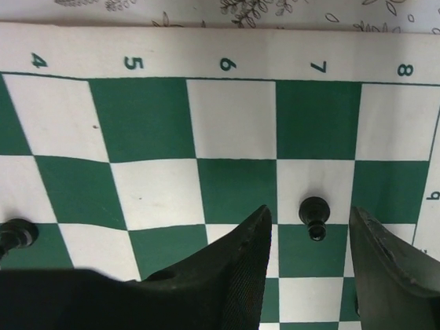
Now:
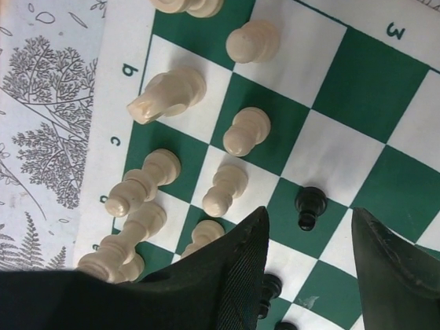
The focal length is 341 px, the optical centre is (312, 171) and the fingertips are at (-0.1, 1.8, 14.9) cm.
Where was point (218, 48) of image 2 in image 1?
out of view
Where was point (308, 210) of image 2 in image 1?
out of view
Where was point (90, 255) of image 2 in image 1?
out of view
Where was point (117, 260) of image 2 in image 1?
out of view
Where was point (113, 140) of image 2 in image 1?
out of view
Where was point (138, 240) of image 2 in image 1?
out of view
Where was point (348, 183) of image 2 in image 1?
[37, 202]
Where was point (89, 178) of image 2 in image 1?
out of view
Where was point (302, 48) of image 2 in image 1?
out of view
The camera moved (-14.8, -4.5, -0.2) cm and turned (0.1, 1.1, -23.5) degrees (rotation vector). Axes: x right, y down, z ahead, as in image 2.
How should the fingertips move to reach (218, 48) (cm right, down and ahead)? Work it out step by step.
In image 1: out of view, so can't triangulate
Depth: about 14.1 cm
Right of the camera = (x - centre x) * depth / focal length = (218 - 312) * 14.1 / 341 = -3.9 cm
Down from the camera = (y - centre y) * depth / focal length = (48 - 171) * 14.1 / 341 = -5.1 cm
From the fingertips = (right, down, depth) - fingertips = (-3.9, -5.1, 14.1) - (-0.1, 1.8, 14.9) = (-3.8, -6.9, -0.8) cm
Between the fingers? no
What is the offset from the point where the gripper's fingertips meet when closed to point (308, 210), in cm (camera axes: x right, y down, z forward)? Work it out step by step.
In image 1: out of view, so can't triangulate
Depth: about 15.5 cm
Right of the camera = (x - centre x) * depth / focal length = (308 - 312) * 15.5 / 341 = -0.2 cm
Down from the camera = (y - centre y) * depth / focal length = (210 - 171) * 15.5 / 341 = 1.8 cm
From the fingertips = (right, down, depth) - fingertips = (-0.2, 1.8, 15.5) - (-0.1, 1.8, 14.9) = (-0.1, 0.0, 0.6) cm
Between the fingers? yes
